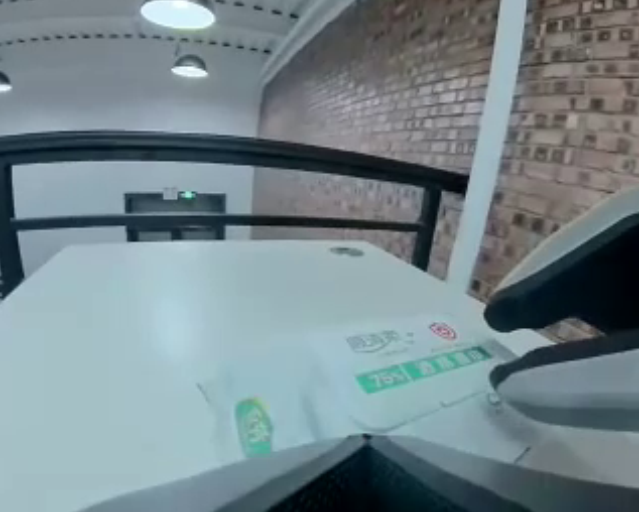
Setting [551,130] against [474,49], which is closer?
[551,130]

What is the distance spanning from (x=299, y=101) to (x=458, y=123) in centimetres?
272.1

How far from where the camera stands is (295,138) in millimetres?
3598

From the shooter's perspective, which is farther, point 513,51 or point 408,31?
point 408,31

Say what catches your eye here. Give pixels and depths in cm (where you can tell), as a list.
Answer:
- black railing [123, 154]: 76.7 cm
- pack [367, 375]

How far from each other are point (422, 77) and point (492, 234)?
3.212 feet

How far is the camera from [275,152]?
0.91 m

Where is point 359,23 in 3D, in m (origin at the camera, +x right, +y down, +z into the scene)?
(0.256, -1.853, 2.132)

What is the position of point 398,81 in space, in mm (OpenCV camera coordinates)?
(437, -1054, 1677)

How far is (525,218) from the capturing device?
3.072 feet

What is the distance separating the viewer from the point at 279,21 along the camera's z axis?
3852 millimetres

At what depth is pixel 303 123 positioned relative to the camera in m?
3.33

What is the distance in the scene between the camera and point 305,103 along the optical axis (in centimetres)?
327.7

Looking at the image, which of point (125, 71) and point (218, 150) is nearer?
point (218, 150)

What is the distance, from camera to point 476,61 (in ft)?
3.69

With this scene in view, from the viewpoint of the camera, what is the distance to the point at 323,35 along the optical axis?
9.359 ft

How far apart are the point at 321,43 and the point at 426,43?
1.91 metres

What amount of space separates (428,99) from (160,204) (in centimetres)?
585.5
